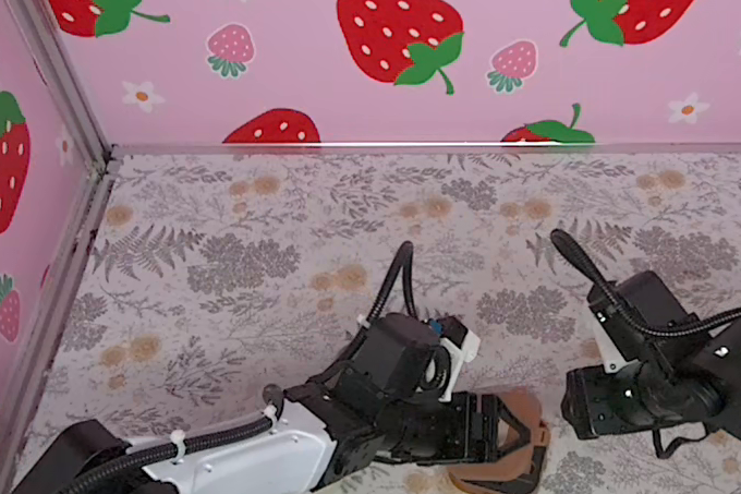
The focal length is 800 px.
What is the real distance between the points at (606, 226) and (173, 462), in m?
0.778
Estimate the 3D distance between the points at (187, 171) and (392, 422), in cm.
63.6
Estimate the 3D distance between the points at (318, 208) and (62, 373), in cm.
40.0
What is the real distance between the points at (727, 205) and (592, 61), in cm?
29.1
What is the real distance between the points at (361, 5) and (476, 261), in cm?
38.2
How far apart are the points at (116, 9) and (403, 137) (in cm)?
44.7
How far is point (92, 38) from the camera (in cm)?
110.5
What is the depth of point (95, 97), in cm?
118.6
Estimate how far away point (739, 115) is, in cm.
122.9
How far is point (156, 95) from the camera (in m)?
1.190
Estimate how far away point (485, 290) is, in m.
1.071
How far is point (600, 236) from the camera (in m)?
1.130
